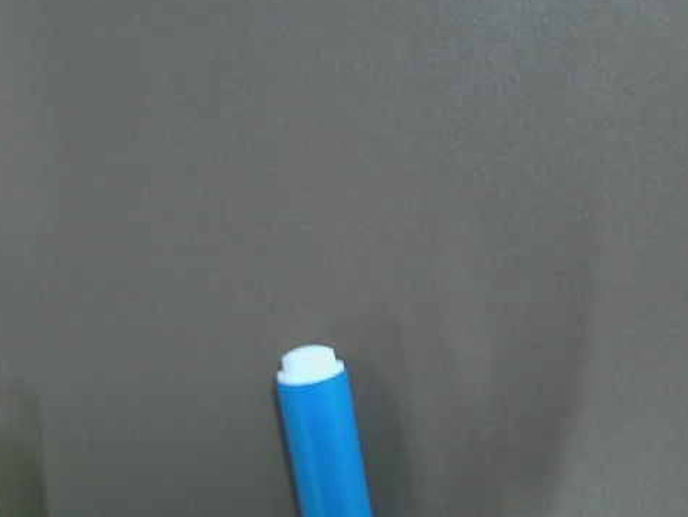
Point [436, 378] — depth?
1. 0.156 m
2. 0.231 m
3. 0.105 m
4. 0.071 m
1. 0.156 m
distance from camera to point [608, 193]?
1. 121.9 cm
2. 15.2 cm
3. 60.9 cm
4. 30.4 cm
2. 15.2 cm
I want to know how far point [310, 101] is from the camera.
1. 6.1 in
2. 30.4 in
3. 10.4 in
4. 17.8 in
1. 6.1 in
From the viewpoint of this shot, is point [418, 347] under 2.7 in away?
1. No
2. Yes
1. No
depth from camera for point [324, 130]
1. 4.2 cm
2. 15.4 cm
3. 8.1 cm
2. 15.4 cm
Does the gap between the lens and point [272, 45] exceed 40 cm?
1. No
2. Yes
1. No
